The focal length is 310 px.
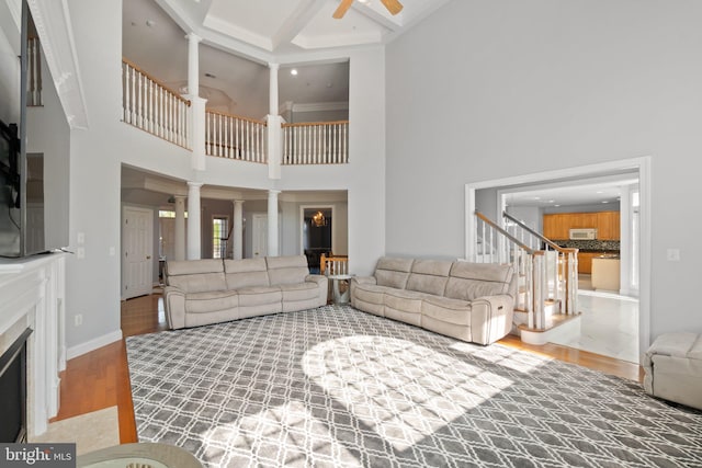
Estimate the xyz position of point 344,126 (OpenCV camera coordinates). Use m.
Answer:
(-0.13, -2.32, 6.79)

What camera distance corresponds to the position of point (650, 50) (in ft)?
10.3

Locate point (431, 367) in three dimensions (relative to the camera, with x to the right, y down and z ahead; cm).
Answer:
(80, 133, 312)

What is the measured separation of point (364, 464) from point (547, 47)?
4901 mm

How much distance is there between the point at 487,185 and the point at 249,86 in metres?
6.51

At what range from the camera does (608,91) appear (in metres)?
3.44

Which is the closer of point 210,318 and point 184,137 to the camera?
point 210,318

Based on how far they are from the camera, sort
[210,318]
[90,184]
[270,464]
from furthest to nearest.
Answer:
1. [210,318]
2. [90,184]
3. [270,464]

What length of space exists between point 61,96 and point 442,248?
508cm

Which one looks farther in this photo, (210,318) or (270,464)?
(210,318)

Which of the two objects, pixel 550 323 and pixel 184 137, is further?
pixel 184 137

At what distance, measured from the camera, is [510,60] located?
14.4ft

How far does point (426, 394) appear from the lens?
102 inches

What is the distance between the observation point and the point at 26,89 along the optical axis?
55.2 inches

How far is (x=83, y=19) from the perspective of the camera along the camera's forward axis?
3.67m

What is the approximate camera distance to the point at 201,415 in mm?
2260

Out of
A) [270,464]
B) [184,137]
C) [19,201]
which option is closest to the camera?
[19,201]

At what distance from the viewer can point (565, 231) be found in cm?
1053

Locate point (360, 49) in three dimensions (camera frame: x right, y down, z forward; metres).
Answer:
(0.19, -3.85, 6.56)

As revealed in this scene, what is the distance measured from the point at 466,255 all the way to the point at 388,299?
56.8 inches

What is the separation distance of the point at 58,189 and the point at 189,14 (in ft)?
16.2

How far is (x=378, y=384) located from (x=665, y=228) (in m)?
3.14

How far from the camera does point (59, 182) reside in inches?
86.5
